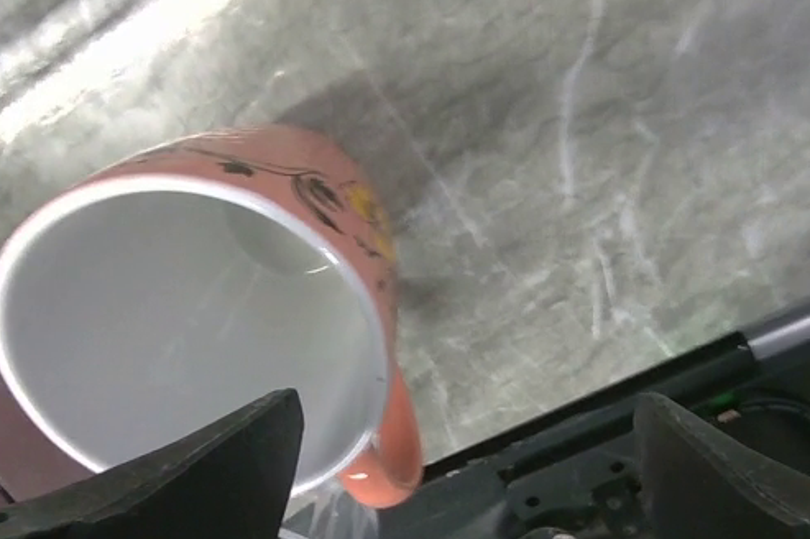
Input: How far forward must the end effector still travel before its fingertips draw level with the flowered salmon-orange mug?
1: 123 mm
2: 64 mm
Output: 2
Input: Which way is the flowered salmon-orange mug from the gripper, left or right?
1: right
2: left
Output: 2
